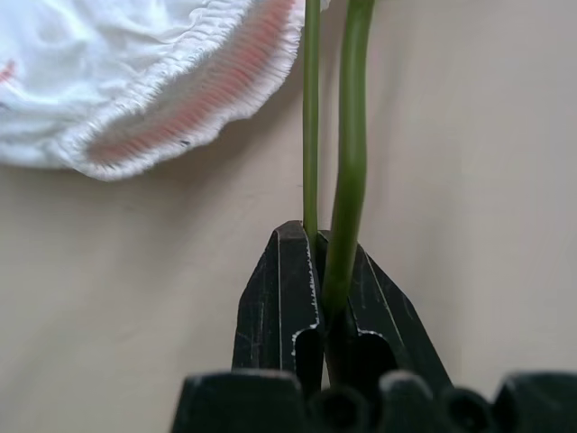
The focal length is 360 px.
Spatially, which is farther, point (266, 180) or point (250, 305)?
point (266, 180)

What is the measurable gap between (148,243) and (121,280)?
15 mm

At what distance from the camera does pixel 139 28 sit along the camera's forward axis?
10.4cm

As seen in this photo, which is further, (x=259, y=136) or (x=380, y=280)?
(x=259, y=136)

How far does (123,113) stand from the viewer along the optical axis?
0.322ft

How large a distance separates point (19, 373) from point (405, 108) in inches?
6.06

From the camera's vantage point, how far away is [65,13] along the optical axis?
0.109 meters

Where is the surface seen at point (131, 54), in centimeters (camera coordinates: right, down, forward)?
(-4.4, -4.6, 10.2)

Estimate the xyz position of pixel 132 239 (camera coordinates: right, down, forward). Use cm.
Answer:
(-5.0, 0.9, 11.7)

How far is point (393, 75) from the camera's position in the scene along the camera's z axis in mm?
133

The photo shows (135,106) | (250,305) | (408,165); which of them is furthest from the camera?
(408,165)

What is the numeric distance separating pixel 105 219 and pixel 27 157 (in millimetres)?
29

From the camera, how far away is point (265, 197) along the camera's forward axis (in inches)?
4.86

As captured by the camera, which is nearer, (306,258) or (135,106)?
(306,258)

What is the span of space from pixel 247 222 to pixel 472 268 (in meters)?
0.078

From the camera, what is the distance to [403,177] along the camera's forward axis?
126mm

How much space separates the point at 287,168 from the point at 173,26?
5.5 cm

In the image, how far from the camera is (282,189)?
0.408ft

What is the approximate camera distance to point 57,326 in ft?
0.363

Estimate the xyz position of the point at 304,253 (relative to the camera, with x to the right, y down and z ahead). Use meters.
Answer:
(0.004, 0.008, 0.074)

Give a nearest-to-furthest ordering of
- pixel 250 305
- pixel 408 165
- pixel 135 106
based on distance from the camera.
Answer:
pixel 250 305
pixel 135 106
pixel 408 165

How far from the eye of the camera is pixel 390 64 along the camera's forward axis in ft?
0.439

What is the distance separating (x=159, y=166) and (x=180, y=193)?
0.042ft
